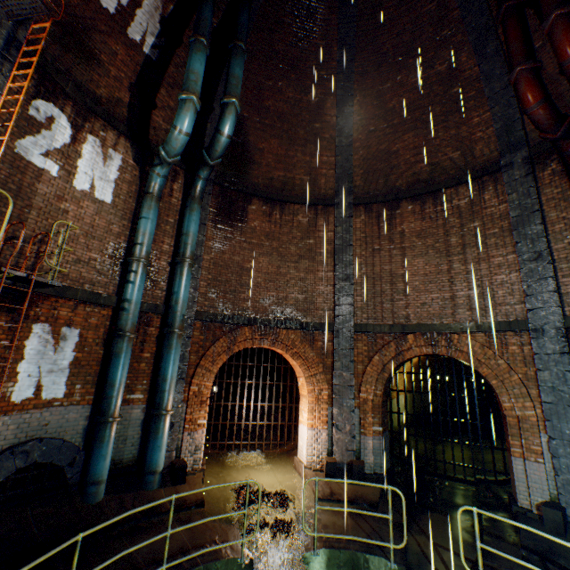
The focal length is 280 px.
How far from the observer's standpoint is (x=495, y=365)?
7.85 meters

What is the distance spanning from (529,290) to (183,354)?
32.1 feet

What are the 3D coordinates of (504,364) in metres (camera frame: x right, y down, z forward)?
(5.94, 2.16, 7.71)

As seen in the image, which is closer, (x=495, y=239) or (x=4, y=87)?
(x=4, y=87)

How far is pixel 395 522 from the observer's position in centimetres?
683

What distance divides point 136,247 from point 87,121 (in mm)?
3474

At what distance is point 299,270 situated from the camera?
10742 mm

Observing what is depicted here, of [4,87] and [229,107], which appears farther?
[229,107]

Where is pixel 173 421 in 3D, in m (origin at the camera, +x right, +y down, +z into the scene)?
(-3.15, 3.85, 8.02)

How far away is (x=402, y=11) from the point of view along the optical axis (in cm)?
1002

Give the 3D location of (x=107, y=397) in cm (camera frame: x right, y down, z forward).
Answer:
(-424, 269, 680)

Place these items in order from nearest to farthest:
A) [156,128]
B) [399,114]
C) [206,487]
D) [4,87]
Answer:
[206,487] → [4,87] → [156,128] → [399,114]

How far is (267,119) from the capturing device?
11.4 m

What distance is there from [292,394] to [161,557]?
777cm

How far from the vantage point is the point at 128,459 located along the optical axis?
7387 mm

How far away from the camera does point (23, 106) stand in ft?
20.3

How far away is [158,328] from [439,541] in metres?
8.71

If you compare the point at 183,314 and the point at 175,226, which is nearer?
the point at 183,314

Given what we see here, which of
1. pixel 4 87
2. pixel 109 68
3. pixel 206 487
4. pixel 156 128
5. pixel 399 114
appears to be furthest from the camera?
pixel 399 114

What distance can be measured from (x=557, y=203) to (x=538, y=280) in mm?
2182

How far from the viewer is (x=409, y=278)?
9898 millimetres

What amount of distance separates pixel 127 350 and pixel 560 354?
34.9 feet

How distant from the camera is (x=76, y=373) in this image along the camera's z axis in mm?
6789
